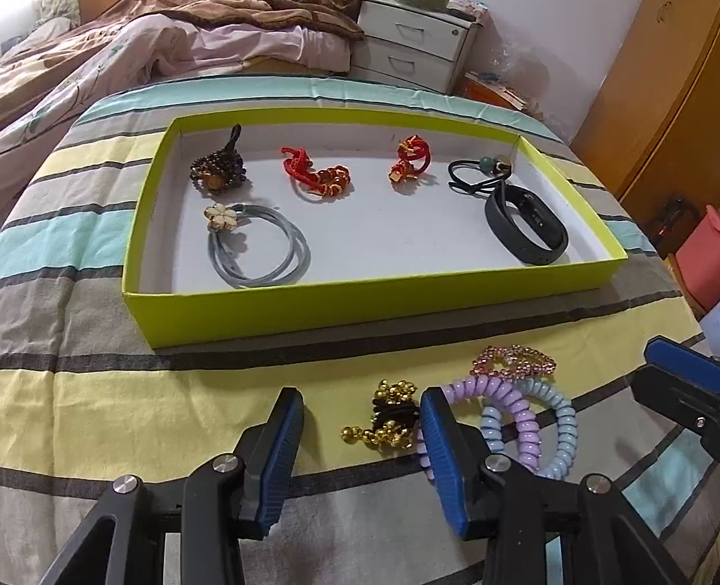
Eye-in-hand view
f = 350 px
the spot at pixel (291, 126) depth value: 8.5 inches
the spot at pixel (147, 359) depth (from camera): 4.7 inches
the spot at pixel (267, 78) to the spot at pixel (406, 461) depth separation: 7.3 inches
